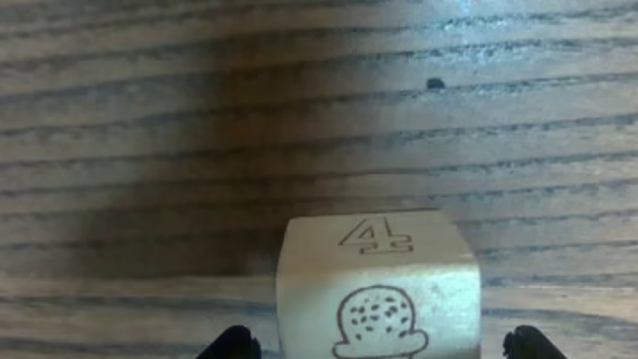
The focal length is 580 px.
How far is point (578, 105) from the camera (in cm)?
11.1
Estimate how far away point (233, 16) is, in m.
0.105
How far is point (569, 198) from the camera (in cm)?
11.5
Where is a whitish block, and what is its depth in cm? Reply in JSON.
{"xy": [377, 274], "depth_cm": 8.4}
